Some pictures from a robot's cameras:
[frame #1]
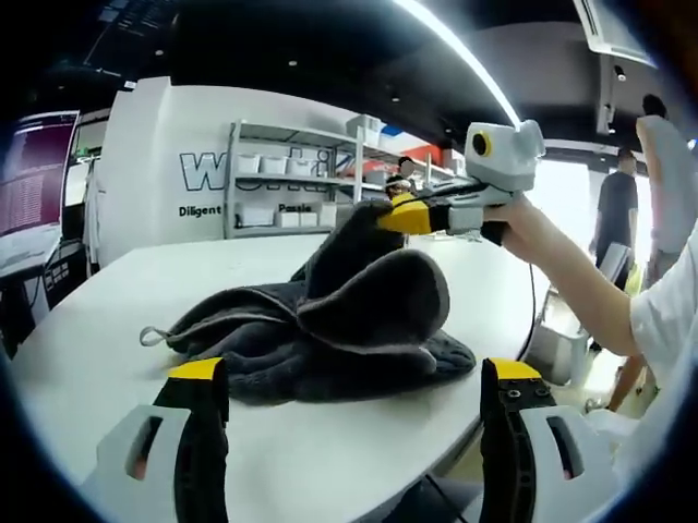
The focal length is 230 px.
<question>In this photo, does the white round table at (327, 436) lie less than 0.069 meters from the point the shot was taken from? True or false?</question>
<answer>false</answer>
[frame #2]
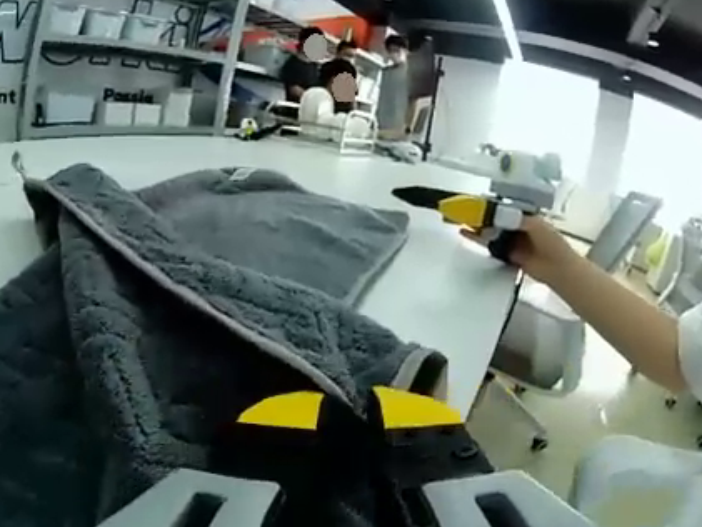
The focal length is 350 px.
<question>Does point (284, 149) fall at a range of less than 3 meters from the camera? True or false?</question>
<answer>true</answer>
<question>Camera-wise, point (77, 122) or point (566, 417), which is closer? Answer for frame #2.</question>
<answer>point (566, 417)</answer>
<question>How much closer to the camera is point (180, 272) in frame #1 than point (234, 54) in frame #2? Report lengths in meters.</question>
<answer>1.77 meters</answer>
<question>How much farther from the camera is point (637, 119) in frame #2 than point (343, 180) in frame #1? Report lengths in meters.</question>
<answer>1.18 meters</answer>
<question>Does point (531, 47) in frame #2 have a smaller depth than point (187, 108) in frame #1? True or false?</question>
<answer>false</answer>
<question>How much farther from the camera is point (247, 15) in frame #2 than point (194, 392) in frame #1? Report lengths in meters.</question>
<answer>2.50 meters</answer>
